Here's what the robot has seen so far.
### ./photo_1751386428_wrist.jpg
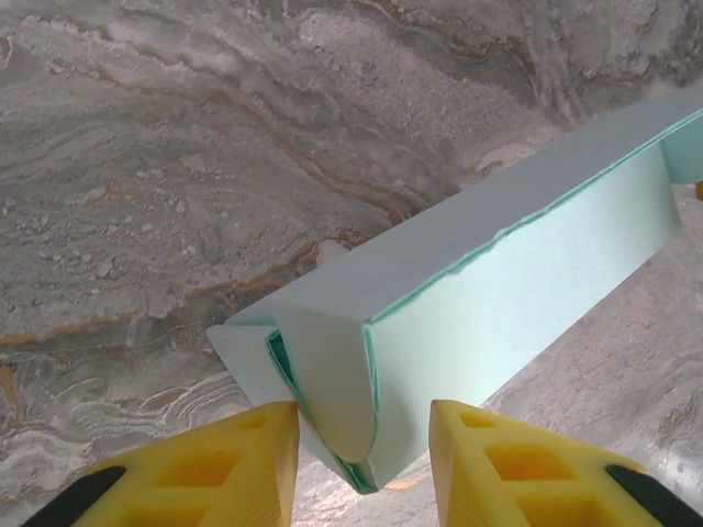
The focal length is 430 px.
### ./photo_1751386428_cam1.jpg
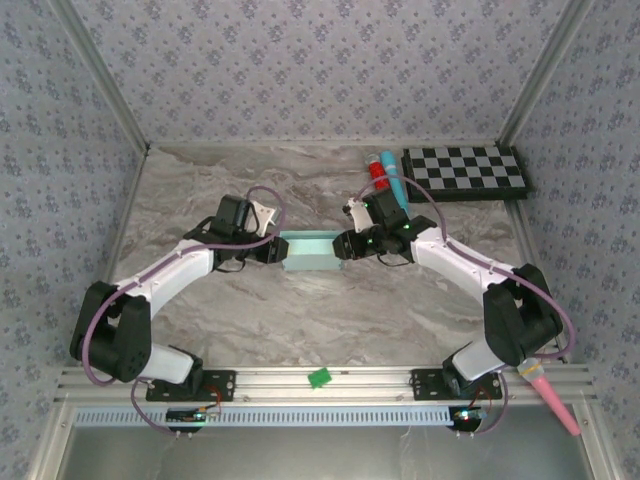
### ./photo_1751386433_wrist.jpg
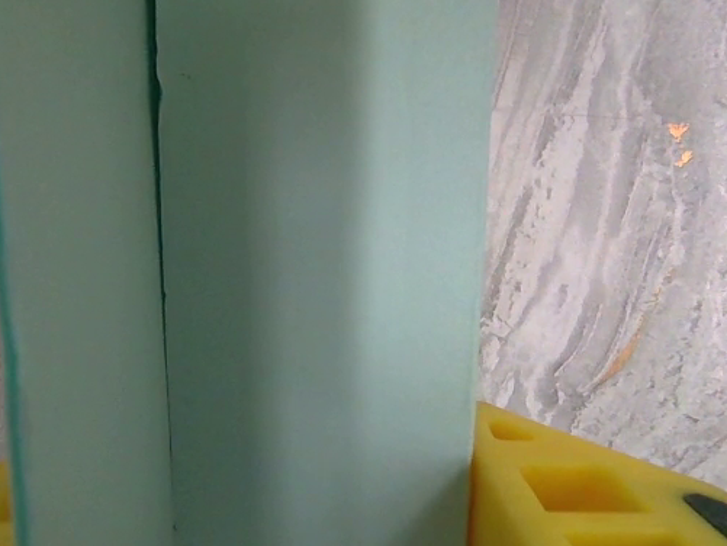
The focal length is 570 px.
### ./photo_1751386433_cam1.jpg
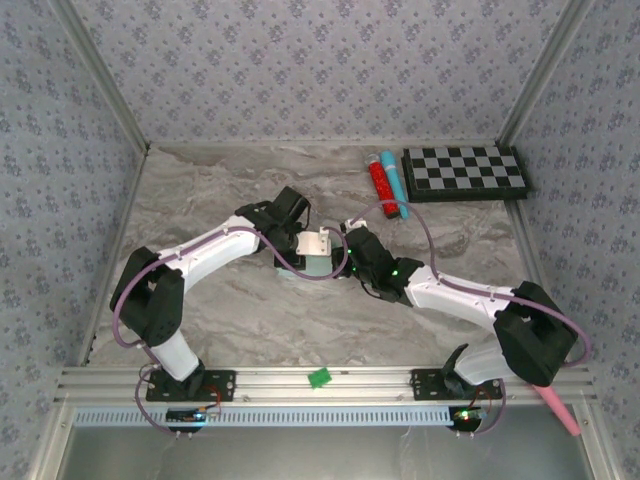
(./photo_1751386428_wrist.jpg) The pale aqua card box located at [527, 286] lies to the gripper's right.
